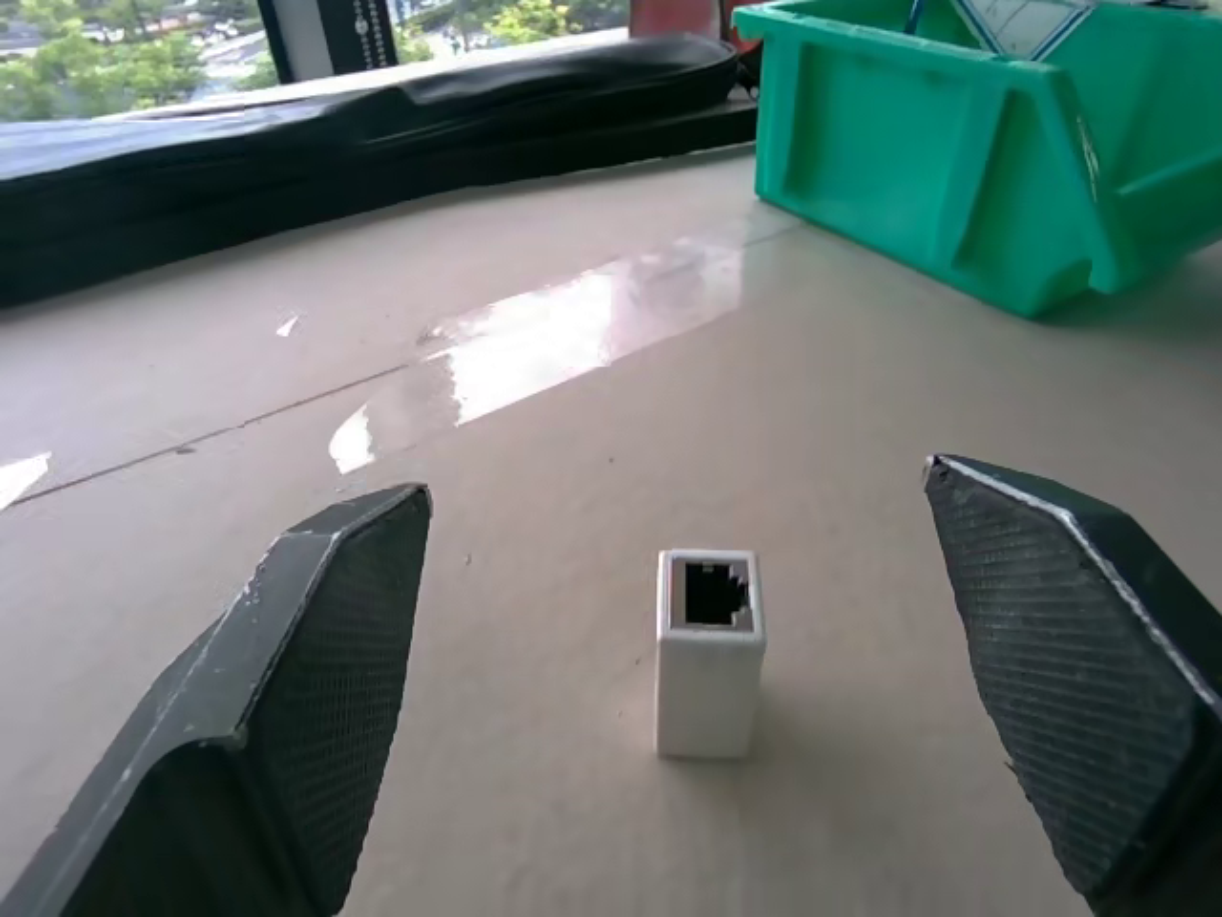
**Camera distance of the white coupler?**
The distance between the camera and the white coupler comes out to 11.9 cm.

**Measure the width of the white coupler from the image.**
Side to side, the width of the white coupler is about 1.7 cm.

